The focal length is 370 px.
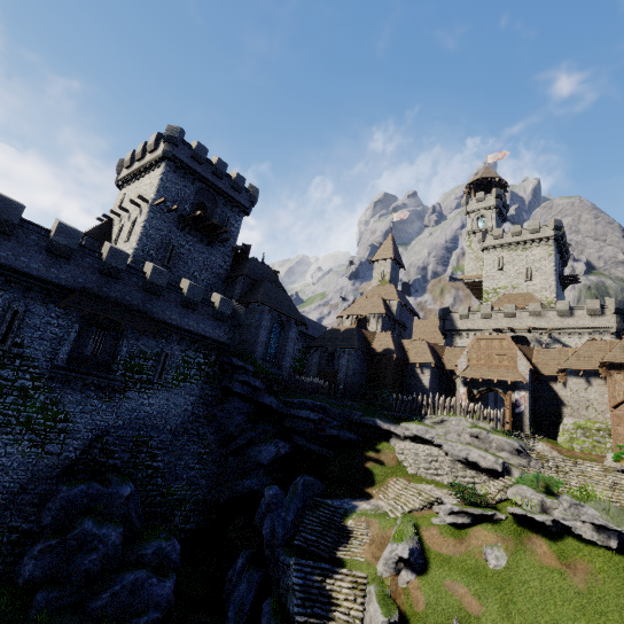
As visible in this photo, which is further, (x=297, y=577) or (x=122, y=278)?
(x=122, y=278)

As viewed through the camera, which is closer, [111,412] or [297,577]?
[297,577]

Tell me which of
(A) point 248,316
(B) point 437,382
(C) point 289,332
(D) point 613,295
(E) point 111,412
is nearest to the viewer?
(E) point 111,412

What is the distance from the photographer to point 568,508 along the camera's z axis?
19.5m

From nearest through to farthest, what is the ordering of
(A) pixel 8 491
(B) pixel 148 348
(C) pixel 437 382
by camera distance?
(A) pixel 8 491 → (B) pixel 148 348 → (C) pixel 437 382

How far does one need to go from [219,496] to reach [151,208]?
24326 mm

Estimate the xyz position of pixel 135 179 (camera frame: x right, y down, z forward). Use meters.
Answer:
(-18.06, -13.59, 36.45)

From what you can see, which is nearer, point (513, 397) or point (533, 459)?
point (533, 459)

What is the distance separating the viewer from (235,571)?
74.0 feet

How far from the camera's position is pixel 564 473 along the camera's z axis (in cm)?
2594

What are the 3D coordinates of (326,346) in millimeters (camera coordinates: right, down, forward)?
(1537, 3886, 41853)

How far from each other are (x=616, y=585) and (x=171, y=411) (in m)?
25.8

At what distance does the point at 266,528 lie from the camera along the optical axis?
77.9ft

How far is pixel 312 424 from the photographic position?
3103 centimetres

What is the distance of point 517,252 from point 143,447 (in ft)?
192

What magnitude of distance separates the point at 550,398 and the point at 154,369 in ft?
116

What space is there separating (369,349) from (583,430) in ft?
65.4

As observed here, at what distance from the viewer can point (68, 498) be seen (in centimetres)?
1929

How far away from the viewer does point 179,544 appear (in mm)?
22593

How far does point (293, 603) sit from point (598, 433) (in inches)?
1054

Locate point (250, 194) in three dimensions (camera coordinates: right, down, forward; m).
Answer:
(-6.90, -13.14, 40.15)

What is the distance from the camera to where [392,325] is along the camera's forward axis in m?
48.4

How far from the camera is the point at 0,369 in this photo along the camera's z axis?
19002mm
